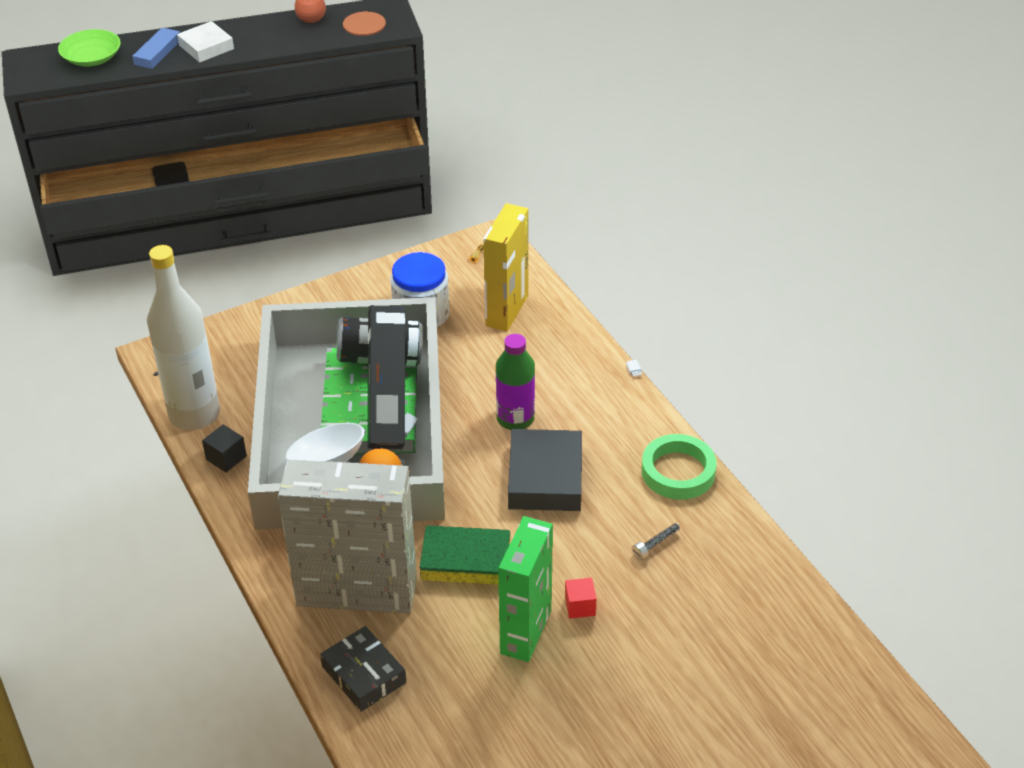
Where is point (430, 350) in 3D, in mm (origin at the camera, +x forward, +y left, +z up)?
(2272, 119, 49)

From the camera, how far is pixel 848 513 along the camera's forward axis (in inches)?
116.88

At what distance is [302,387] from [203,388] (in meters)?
0.162

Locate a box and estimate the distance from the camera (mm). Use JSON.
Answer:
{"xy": [363, 668], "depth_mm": 1924}

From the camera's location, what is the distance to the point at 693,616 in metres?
2.015

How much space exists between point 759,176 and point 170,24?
1680mm

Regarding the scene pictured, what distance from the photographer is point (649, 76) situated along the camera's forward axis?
4.055 m

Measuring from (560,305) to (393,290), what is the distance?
269mm

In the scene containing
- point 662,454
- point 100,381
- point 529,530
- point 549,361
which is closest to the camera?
point 529,530

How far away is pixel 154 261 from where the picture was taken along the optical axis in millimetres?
2075

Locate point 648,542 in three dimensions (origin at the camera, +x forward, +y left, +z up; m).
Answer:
(2.084, -0.182, -0.212)

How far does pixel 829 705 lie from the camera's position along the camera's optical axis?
1916 mm

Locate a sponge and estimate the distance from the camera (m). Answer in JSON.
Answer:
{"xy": [463, 554], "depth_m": 2.057}

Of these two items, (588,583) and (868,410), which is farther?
(868,410)

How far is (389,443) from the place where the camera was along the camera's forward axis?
215.6 centimetres

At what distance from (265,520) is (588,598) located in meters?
0.458

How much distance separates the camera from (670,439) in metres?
2.211

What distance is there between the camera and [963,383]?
3223 millimetres

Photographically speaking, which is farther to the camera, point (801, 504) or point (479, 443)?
point (801, 504)
